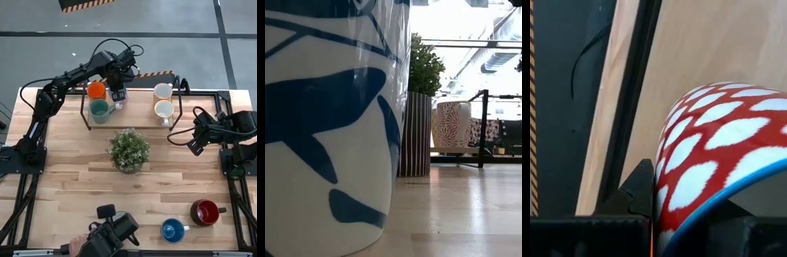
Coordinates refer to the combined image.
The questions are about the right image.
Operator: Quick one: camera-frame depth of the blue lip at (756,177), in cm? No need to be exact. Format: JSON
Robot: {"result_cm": 6}
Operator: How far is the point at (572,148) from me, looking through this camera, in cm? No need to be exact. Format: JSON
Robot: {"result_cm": 103}
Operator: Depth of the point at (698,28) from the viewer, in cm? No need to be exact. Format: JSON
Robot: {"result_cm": 16}
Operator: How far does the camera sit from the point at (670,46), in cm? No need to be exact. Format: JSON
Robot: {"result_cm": 16}
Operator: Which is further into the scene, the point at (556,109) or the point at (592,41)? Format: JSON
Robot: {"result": "point at (556,109)"}
